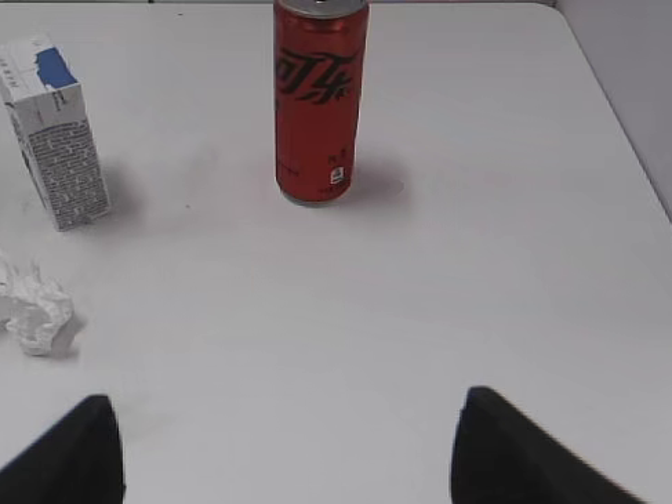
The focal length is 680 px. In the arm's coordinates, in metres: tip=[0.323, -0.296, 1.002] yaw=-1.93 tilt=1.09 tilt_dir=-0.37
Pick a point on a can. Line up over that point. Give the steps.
Can: pixel (320, 100)
Spot straight below the gripper: below the image
Gap right in the image: about 0.027 m
Gap up in the image: about 0.295 m
Image right, in the arm's axes = (cos(yaw), sin(yaw)) = (cos(-1.93), sin(-1.93)) = (-0.352, -0.936)
Image up, in the arm's axes = (-sin(yaw), cos(yaw)) = (0.936, -0.352)
Move = gap right * image right + gap up * image up = 0.027 * (-0.352, -0.936) + 0.295 * (0.936, -0.352) = (0.267, -0.129) m
New position = tip + move = (0.323, -0.296) + (0.267, -0.129) = (0.590, -0.425) m
Length of the move = sqrt(0.267^2 + (-0.129)^2) = 0.297 m
Lined up to begin with (within 0.02 m)? 0.297 >= 0.02, so no
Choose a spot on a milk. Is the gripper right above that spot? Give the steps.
Milk: pixel (51, 130)
Spot straight below the gripper: below the image
Gap right in the image: about -0.134 m
Gap up in the image: about 0.279 m
Image right, in the arm's axes = (cos(yaw), sin(yaw)) = (cos(-1.93), sin(-1.93)) = (-0.352, -0.936)
Image up, in the arm's axes = (-sin(yaw), cos(yaw)) = (0.936, -0.352)
Move = gap right * image right + gap up * image up = -0.134 * (-0.352, -0.936) + 0.279 * (0.936, -0.352) = (0.308, 0.027) m
New position = tip + move = (0.323, -0.296) + (0.308, 0.027) = (0.631, -0.269) m
Length of the move = sqrt(0.308^2 + 0.027^2) = 0.309 m
Lined up (within 0.02 m)? 0.309 >= 0.02, so no
